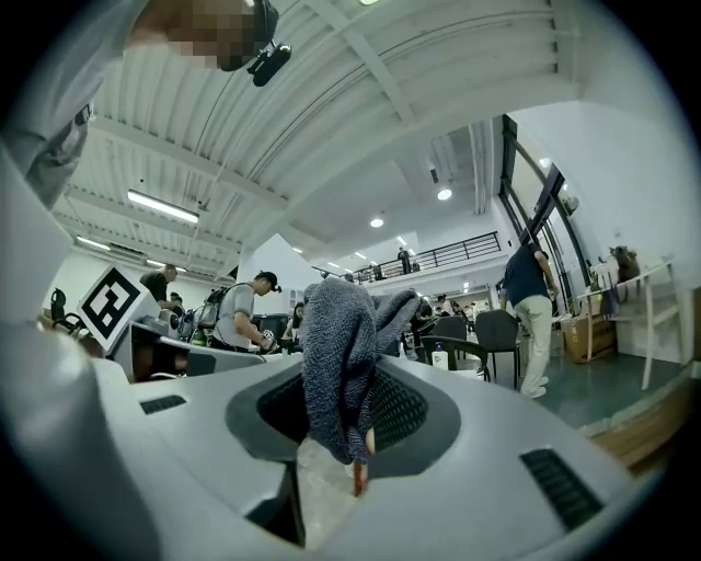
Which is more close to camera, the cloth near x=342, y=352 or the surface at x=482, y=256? the cloth near x=342, y=352
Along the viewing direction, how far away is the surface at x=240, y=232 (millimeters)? 2976 mm
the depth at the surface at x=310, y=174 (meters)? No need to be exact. 1.91 m
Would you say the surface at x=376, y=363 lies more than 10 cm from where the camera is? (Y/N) N
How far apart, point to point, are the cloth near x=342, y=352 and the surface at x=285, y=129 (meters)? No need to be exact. 2.06 m
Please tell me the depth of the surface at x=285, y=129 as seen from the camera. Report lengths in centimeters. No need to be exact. 130 cm
